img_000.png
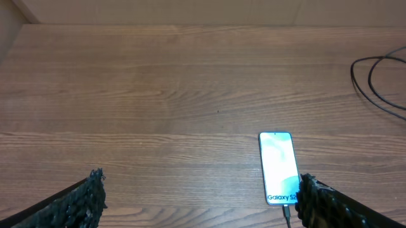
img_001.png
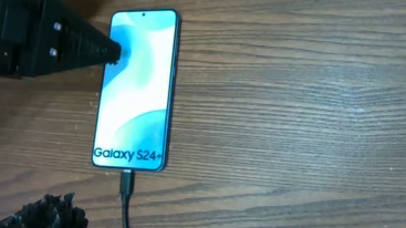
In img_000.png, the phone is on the right.
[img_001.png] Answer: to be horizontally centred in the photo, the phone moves right.
